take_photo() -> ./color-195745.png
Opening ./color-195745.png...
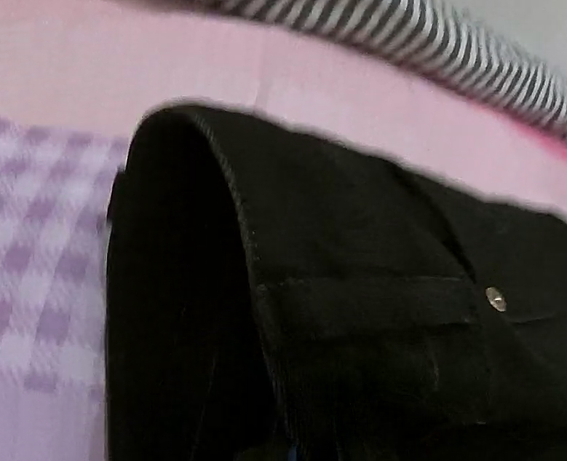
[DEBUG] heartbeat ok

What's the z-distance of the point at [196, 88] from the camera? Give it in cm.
Approximately 27.6 cm.
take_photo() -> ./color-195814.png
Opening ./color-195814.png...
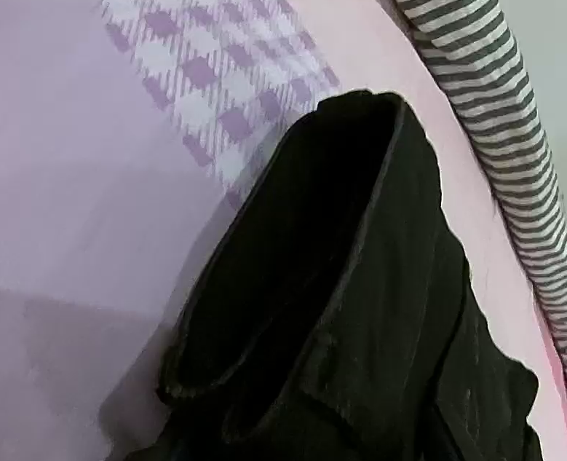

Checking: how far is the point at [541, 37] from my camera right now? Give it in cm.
Approximately 49.3 cm.
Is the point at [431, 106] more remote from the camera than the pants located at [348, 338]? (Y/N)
Y.
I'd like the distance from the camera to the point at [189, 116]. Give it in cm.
Approximately 14.7 cm.
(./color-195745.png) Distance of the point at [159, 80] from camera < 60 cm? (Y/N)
Y.
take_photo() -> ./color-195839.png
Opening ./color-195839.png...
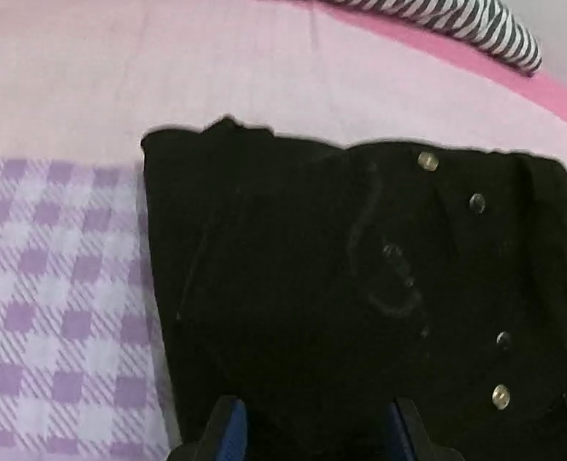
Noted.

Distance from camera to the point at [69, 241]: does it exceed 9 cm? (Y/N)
Y.
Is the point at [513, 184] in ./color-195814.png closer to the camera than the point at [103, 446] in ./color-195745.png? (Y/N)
N.
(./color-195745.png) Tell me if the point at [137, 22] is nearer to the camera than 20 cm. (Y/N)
N.
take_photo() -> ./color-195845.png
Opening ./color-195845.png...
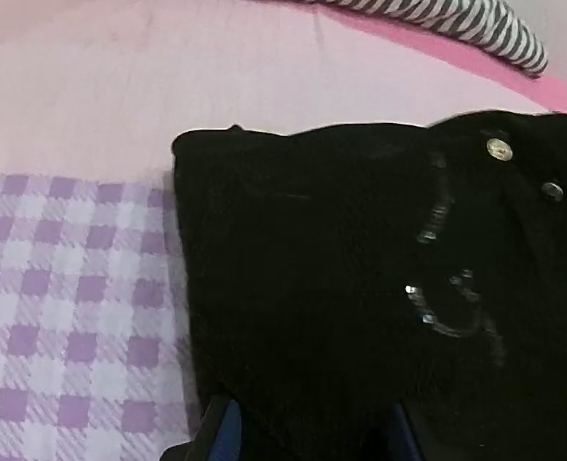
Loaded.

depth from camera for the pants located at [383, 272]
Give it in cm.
Approximately 14.2 cm.
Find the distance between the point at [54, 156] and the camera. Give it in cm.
Approximately 20.5 cm.
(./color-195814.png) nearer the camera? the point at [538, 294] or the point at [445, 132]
The point at [445, 132].
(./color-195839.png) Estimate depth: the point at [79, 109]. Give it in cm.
Approximately 22.7 cm.
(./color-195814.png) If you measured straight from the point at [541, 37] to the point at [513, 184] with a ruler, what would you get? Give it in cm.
Approximately 23.3 cm.
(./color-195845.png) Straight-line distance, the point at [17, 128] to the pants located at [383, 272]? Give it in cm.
Approximately 20.0 cm.
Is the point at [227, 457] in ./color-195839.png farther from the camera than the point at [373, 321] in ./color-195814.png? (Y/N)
N.
